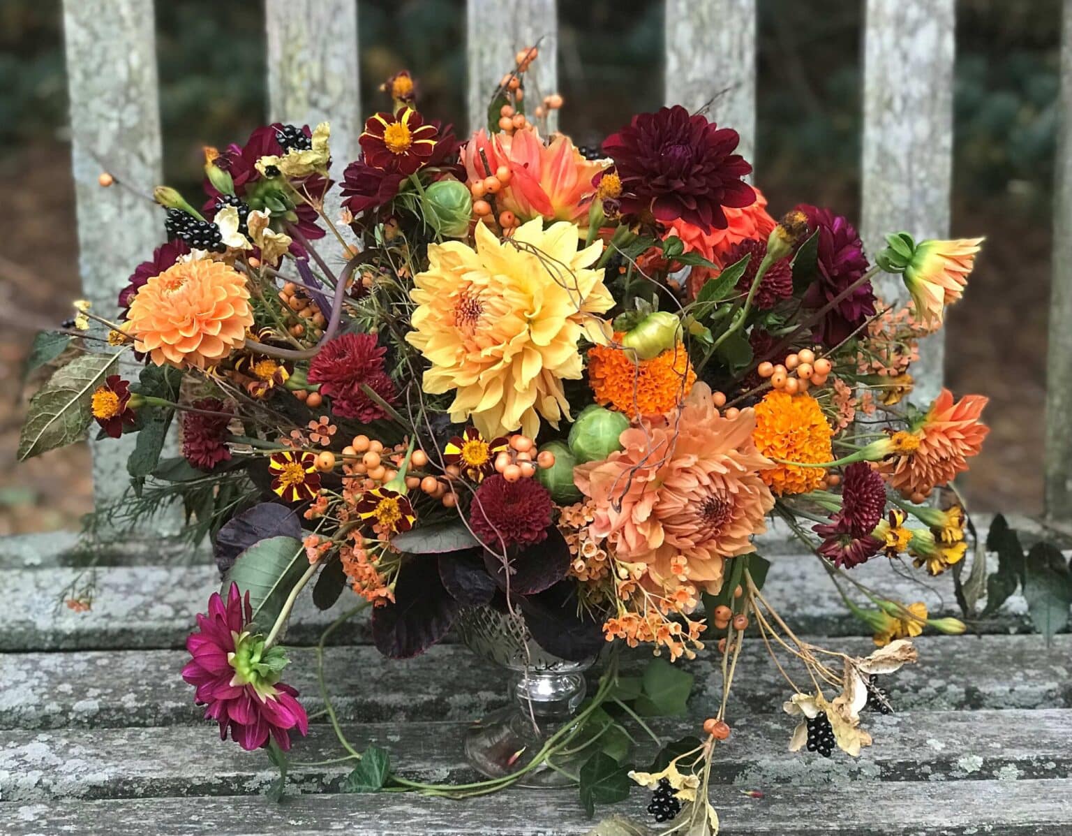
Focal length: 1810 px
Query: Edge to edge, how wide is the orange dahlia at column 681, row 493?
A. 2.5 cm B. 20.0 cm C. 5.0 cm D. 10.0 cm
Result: D
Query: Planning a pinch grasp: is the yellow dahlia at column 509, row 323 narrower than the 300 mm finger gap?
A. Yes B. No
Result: A
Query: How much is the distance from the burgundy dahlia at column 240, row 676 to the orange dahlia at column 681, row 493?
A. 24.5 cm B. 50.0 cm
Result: A
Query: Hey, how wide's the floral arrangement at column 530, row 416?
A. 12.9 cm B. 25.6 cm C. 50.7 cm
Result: C
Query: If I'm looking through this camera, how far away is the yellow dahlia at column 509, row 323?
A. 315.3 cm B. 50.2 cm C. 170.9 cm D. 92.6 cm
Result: D
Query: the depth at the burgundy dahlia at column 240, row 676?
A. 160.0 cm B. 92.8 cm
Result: B
